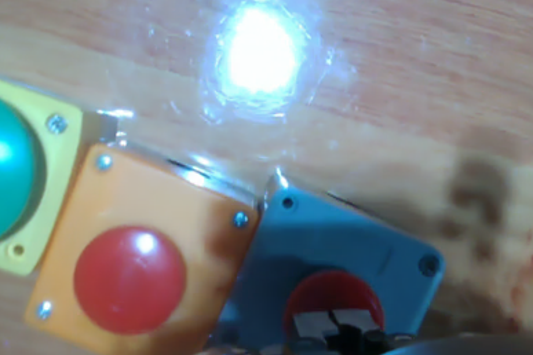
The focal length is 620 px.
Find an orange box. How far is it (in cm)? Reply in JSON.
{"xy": [154, 226], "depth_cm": 24.7}
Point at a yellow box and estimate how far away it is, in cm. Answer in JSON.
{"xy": [14, 252], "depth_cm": 25.0}
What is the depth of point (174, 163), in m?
0.307
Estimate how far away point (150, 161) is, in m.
0.251
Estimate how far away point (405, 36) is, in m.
0.301
